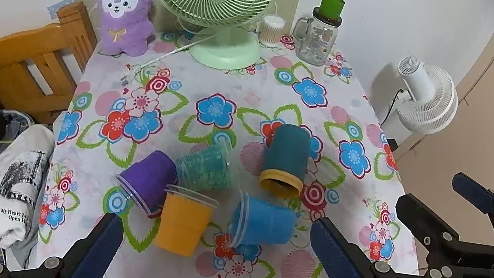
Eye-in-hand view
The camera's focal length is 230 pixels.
Which direction must the purple plush rabbit be moved, horizontally, to be centred in the photograph?
A: left B: right
B
Across the image, toward the cotton-swab jar, which way does the orange cup at x=182, y=219 need to go? Left or right?
A: left B: right
B
With the blue cup at x=261, y=221 as reference, choose right or left: where is the purple cup at x=149, y=177 in the image?
A: right B: left
B
For the blue cup at x=261, y=221 to reach the purple cup at x=149, y=177, which vertical direction in the image does it need to move?
A: down B: up
B
Camera-relative depth: does the purple plush rabbit move closer or farther to get to the orange cup at x=182, y=219?
A: closer B: farther
A
If the orange cup at x=182, y=219 marks the destination, how far should the green lid at x=331, y=7 travel left/right, up/down and forward/back as the camera sees it?
A: right 29.7 cm, down 39.9 cm, back 11.0 cm B: right 29.7 cm, up 39.9 cm, back 11.0 cm C: left 29.7 cm, up 39.9 cm, back 11.0 cm D: left 29.7 cm, down 39.9 cm, back 11.0 cm
D
Does moving the cotton-swab jar to where the orange cup at x=182, y=219 is mean moving it farther from the camera or closer to the camera?
A: farther B: closer
B
If the robot picked up the purple plush rabbit, which way would it have to carry it in the image to reach the purple cup at x=149, y=177, down or up?
A: up B: down
B
